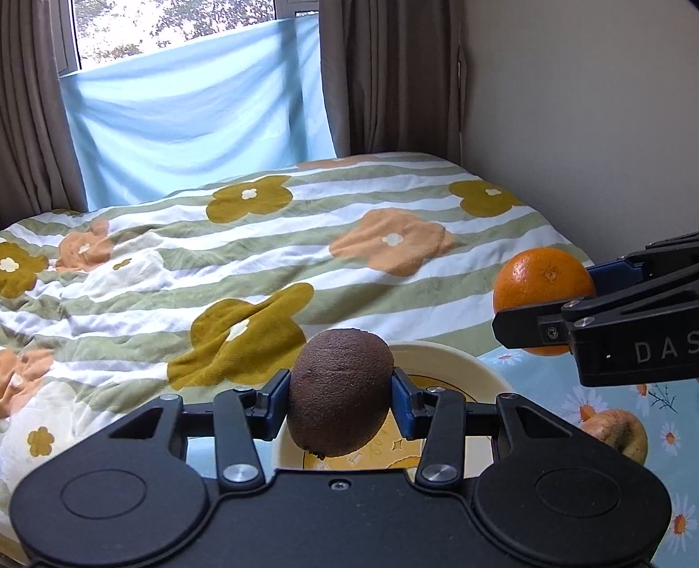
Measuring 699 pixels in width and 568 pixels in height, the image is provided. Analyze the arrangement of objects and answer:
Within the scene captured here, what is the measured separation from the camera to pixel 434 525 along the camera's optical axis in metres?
0.046

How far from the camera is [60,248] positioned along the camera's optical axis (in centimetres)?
80.9

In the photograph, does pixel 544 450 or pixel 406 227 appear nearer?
pixel 544 450

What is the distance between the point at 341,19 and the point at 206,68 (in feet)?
1.772

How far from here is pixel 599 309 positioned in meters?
0.085

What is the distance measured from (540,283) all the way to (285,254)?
0.661 m

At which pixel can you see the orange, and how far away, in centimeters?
[542,282], 13.3 centimeters

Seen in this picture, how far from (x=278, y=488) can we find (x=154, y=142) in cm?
145.8

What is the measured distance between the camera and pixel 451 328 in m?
0.569

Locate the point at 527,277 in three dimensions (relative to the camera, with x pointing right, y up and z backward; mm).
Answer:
(81, 4, -139)

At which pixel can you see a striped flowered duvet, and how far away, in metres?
(255, 257), 0.744 metres

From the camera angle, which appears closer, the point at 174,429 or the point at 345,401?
the point at 174,429

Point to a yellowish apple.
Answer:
(621, 432)

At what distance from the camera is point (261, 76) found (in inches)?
44.44

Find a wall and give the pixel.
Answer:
(594,122)

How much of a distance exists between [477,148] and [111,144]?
149.3 centimetres

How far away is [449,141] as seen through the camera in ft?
4.216

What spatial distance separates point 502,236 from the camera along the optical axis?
2.457ft

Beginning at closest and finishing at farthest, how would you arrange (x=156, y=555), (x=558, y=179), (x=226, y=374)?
(x=156, y=555) < (x=226, y=374) < (x=558, y=179)

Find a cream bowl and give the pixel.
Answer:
(463,371)

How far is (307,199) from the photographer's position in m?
0.920

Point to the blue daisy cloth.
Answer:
(662,407)

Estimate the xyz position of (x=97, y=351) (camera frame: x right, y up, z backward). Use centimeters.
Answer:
(-52.6, -13.4, -55.2)
